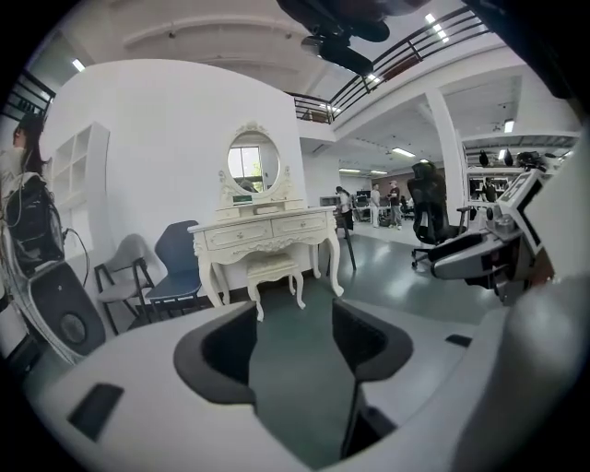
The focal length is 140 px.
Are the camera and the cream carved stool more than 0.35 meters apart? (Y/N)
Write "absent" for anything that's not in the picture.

Y

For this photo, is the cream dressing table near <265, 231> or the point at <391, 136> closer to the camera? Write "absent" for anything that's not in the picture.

The cream dressing table near <265, 231>

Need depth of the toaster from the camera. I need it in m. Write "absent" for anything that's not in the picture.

absent

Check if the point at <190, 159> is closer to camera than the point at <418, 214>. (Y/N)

Y

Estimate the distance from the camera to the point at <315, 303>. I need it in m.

About 0.960 meters

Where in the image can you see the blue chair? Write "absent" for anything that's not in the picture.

<174, 267>

